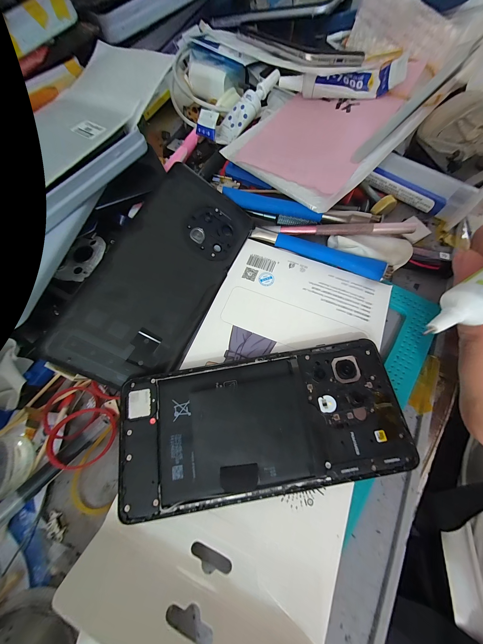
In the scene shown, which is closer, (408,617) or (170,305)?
(170,305)

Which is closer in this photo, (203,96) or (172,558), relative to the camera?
(172,558)

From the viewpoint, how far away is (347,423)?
0.384 feet

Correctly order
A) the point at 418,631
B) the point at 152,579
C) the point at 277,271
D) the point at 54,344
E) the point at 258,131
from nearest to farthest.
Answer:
the point at 152,579
the point at 54,344
the point at 277,271
the point at 258,131
the point at 418,631

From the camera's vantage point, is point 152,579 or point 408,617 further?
point 408,617

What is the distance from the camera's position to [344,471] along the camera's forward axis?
10.9 centimetres

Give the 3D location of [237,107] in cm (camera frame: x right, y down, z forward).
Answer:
(-0.3, -20.1, 19.3)

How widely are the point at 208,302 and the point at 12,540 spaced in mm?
171

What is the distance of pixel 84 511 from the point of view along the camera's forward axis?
117 mm

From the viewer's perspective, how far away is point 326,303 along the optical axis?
0.15 m

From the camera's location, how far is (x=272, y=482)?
10.9cm

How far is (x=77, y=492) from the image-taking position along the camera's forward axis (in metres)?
0.12

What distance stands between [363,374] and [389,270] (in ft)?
0.26

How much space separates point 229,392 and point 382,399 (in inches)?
3.54

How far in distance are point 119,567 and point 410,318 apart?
0.728 ft

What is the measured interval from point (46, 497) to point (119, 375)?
7.7cm

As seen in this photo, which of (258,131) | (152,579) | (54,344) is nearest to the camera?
(152,579)

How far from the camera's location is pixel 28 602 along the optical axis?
10.1cm

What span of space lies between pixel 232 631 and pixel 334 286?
0.19 metres

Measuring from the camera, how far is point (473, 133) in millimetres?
157

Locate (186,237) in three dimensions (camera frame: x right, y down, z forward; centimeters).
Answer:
(-4.0, -6.2, 15.1)

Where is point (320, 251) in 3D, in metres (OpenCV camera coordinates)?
(0.061, -0.055, 0.160)

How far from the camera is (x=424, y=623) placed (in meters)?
0.21
